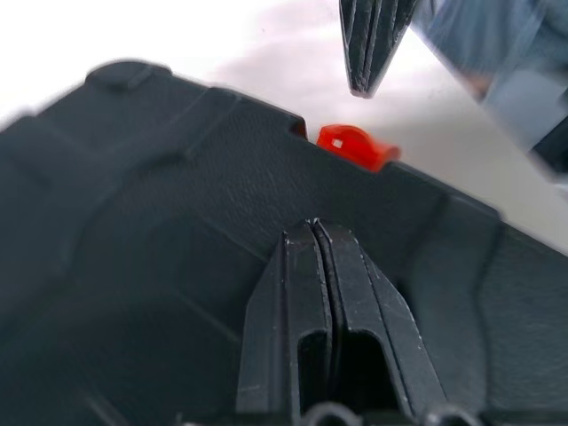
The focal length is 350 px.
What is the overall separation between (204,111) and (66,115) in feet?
0.181

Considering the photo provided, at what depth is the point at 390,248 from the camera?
0.098 metres

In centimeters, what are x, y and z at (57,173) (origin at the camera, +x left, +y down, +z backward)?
(7.7, -1.4, -11.9)

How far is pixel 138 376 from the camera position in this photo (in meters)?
0.083

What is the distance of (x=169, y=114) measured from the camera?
0.135 meters

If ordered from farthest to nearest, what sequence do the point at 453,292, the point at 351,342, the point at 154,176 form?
the point at 154,176
the point at 453,292
the point at 351,342

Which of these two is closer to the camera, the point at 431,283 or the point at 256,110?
the point at 431,283

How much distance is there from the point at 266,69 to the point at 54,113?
0.459 feet

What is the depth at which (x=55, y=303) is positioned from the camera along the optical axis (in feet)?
0.306

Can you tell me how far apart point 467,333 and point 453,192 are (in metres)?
0.044

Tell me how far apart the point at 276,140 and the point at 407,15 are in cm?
6.6

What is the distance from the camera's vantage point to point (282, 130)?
126 mm

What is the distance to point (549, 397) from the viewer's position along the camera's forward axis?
76 millimetres

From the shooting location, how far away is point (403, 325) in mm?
61

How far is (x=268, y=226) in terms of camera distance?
10.4 cm

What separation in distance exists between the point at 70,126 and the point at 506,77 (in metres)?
0.869

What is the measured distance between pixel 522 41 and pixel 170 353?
2.893ft

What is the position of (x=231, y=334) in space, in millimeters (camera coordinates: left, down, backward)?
(13, 30, -85)

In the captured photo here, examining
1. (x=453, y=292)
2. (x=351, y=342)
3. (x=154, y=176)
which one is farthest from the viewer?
(x=154, y=176)

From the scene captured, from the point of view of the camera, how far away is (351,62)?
0.134m

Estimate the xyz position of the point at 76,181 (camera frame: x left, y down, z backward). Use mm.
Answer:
(69, -11, -116)

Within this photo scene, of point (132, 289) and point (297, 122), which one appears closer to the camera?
point (132, 289)

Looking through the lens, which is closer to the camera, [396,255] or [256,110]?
[396,255]
